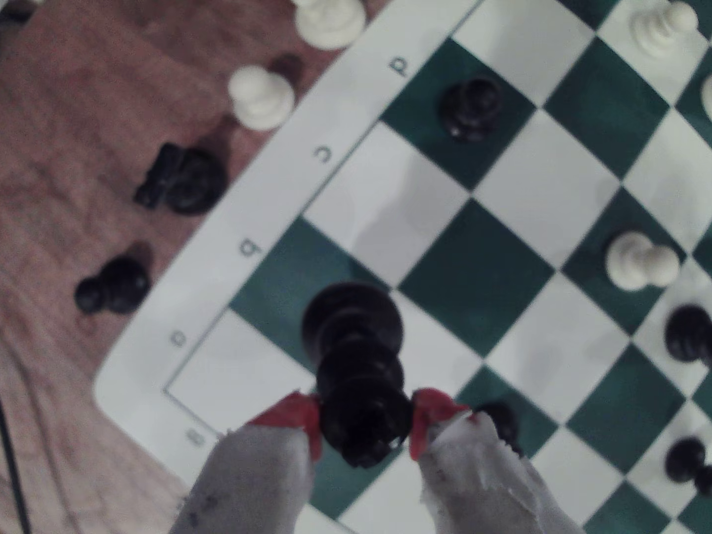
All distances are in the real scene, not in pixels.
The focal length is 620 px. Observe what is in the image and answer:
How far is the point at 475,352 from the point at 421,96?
0.08 meters

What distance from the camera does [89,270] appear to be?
18.9 cm

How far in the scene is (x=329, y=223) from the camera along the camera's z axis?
18.5 cm

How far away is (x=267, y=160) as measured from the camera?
18.4cm

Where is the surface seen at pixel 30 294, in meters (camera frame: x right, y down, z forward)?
(-0.116, 0.009, 0.190)

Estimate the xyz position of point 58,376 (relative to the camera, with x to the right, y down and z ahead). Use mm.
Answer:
(-106, 39, 193)

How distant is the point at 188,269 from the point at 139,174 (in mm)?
36

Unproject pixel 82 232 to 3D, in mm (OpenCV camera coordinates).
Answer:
(-92, -12, 188)

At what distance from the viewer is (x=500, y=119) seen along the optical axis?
0.18 metres

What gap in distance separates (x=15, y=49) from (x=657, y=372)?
26.4 cm

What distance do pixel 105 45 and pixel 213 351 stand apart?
4.44 inches

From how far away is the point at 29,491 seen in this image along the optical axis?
0.647 ft

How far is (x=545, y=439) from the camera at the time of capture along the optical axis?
0.19 m

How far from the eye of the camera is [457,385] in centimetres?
18.8

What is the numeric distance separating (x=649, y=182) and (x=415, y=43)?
9.0 centimetres

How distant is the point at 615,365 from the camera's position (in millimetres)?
186

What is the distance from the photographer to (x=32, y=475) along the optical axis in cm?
19.6

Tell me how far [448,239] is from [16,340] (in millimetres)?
157
